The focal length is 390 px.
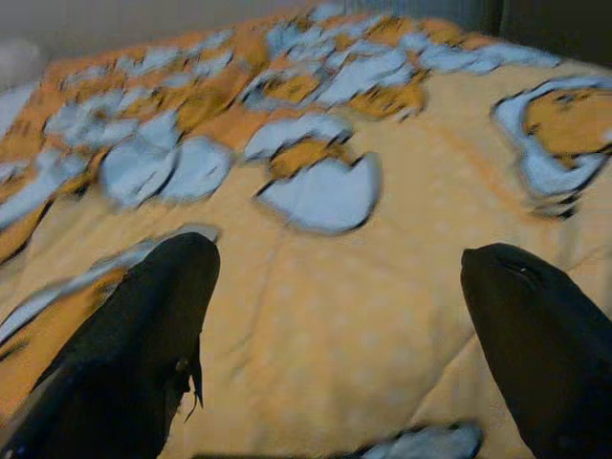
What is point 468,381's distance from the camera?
0.238 metres

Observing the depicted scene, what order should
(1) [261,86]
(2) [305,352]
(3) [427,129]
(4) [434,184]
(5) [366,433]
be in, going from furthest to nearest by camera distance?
(1) [261,86] > (3) [427,129] > (4) [434,184] > (2) [305,352] > (5) [366,433]

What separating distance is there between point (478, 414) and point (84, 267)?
0.324m

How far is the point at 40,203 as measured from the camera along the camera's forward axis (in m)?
0.432

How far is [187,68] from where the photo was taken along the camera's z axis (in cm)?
81.0

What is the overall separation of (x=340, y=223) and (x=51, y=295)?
0.802ft

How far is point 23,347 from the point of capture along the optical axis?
0.276 metres

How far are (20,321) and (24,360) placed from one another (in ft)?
0.148

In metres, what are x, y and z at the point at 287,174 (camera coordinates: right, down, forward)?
(-0.021, -0.058, 0.398)

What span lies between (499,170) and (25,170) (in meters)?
0.571

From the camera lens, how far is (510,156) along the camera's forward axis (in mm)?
363

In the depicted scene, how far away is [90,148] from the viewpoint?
531mm

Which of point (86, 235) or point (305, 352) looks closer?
point (305, 352)

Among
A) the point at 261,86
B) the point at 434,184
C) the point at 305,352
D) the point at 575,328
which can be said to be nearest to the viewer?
the point at 575,328

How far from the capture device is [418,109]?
0.462 metres

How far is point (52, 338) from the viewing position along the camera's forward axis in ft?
0.919

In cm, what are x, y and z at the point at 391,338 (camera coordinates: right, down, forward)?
(5.3, 6.8, 24.8)

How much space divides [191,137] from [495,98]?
0.377m

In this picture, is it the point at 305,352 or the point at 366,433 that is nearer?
the point at 366,433

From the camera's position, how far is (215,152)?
1.529ft

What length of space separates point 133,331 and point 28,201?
1.576ft

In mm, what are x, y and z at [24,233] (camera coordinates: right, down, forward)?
(-284, 2, 390)
